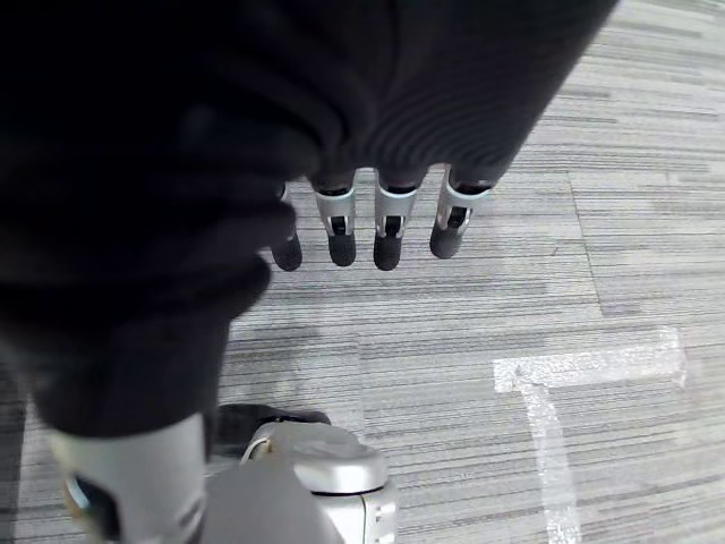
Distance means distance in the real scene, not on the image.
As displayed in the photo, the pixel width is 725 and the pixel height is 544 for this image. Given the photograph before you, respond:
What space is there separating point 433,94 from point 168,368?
7.6 centimetres

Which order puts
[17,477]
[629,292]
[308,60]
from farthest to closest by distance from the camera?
[629,292] → [17,477] → [308,60]

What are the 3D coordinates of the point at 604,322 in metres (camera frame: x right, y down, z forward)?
(0.425, 0.053, 0.587)

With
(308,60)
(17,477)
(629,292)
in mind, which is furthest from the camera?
(629,292)

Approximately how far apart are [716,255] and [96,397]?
0.93 metres

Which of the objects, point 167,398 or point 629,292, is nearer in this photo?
point 167,398

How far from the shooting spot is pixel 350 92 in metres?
0.07

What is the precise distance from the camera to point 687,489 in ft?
1.77

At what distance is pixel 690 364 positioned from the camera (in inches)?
22.95

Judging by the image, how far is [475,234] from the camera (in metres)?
0.61

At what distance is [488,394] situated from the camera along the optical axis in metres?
0.54

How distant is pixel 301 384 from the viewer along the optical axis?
0.52 metres

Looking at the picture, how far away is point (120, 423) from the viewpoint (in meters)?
0.08

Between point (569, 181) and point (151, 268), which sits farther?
point (569, 181)

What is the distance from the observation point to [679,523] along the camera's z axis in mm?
531

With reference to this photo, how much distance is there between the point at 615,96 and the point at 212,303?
3.142ft

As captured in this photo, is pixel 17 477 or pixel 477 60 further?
pixel 17 477

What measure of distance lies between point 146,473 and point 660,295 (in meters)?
0.79

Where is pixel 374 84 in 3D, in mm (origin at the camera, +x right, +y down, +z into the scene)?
(6, -39, 68)

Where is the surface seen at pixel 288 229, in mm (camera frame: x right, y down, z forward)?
(-13, -14, 81)

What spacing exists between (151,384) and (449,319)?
1.751 feet

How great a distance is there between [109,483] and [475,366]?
540mm

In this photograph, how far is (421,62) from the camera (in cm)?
6.6
